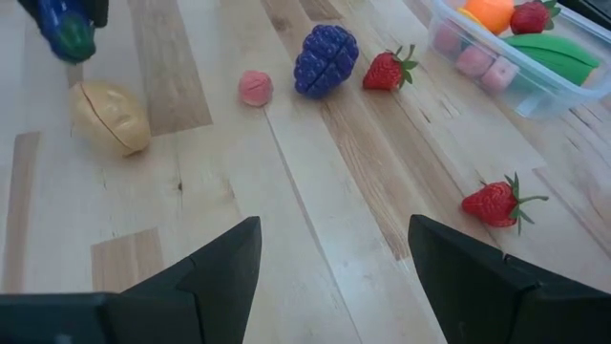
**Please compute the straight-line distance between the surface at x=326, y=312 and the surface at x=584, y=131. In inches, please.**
Measured point to point, the surface at x=326, y=312 and the surface at x=584, y=131 are 12.2in apart.

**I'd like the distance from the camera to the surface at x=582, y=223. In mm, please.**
The camera sees the surface at x=582, y=223 at a depth of 242mm.

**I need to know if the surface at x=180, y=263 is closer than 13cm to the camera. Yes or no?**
Yes.

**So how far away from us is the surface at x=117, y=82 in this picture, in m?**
Seen from the camera, the surface at x=117, y=82 lies at a depth of 0.257m.

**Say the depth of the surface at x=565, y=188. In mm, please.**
The camera sees the surface at x=565, y=188 at a depth of 258mm.

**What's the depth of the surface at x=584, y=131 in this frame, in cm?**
The depth of the surface at x=584, y=131 is 30.0cm.

